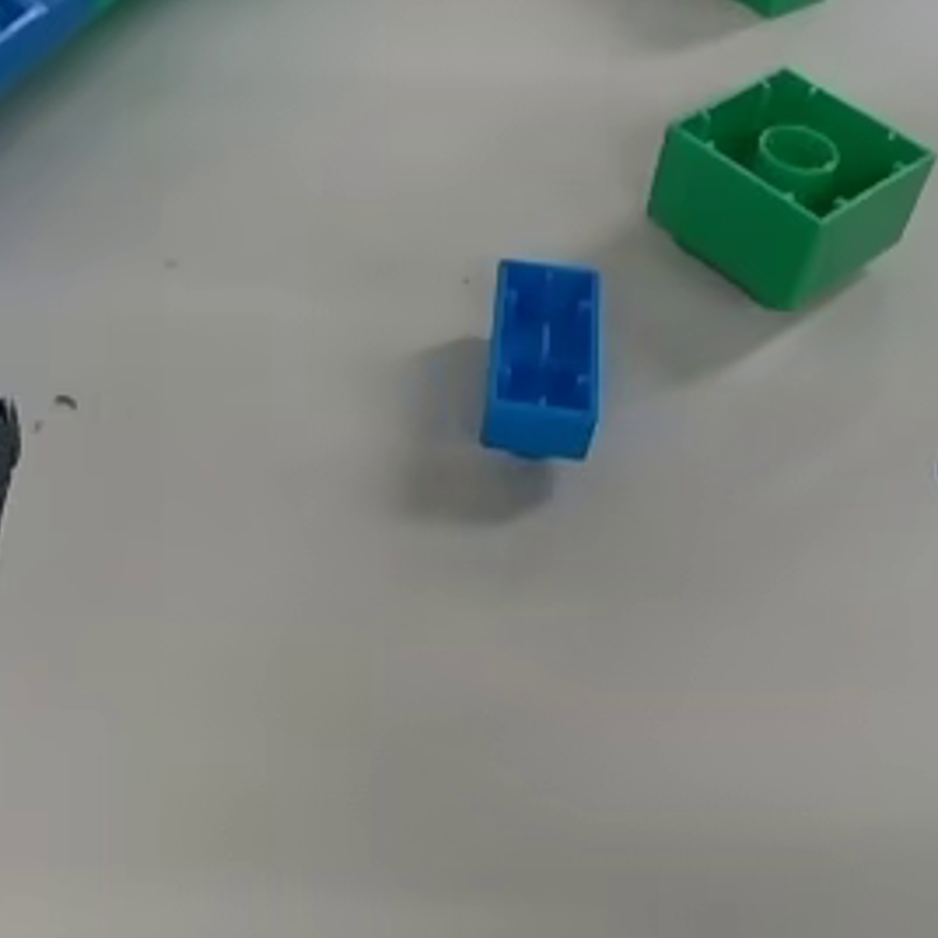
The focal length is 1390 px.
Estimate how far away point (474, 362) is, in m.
0.207
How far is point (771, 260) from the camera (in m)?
0.213
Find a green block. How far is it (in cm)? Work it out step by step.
Position in the image: (785, 187)
Edge pixels: (674, 127), (886, 251)
Apparent size = √((886 − 674)² + (251 − 127)²) = 246 px
Physical size ≈ 4.0 cm
Distance from the camera = focal length × physical size / apparent size = 1390 × 4.0 / 246 = 22.6 cm
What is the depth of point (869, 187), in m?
0.226
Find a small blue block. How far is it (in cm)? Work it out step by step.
Position in the image: (544, 362)
Edge pixels: (493, 355), (601, 367)
Apparent size = √((601 − 493)² + (367 − 355)²) = 109 px
Physical size ≈ 1.5 cm
Distance from the camera = focal length × physical size / apparent size = 1390 × 1.5 / 109 = 19.1 cm
